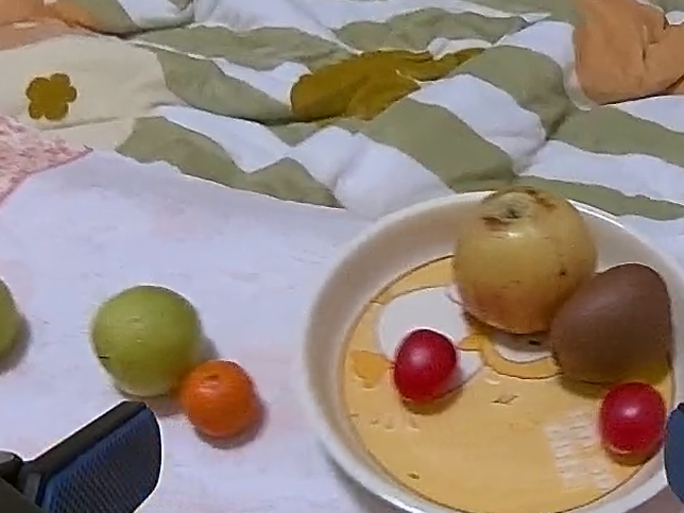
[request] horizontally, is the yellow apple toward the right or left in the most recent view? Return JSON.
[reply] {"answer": "right"}
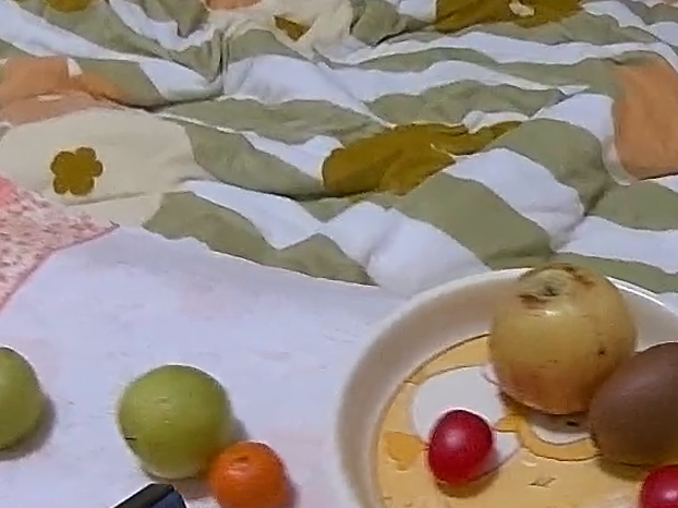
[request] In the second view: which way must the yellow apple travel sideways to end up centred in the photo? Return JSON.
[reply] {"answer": "left"}
